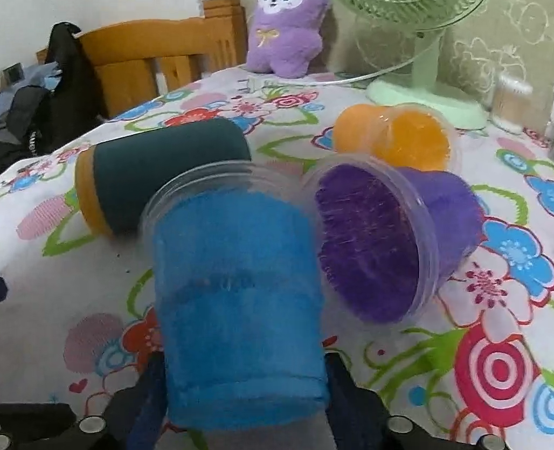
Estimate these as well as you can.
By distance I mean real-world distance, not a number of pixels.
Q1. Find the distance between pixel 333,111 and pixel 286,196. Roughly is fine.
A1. I get 29 cm.

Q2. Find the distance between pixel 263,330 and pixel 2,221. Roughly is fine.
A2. I get 30 cm.

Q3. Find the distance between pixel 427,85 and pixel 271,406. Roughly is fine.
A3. I get 44 cm.

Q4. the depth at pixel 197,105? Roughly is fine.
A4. Around 41 cm.

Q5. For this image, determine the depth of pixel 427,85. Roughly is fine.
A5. Somewhere near 39 cm.

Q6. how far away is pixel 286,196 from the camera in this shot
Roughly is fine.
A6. The depth is 12 cm.

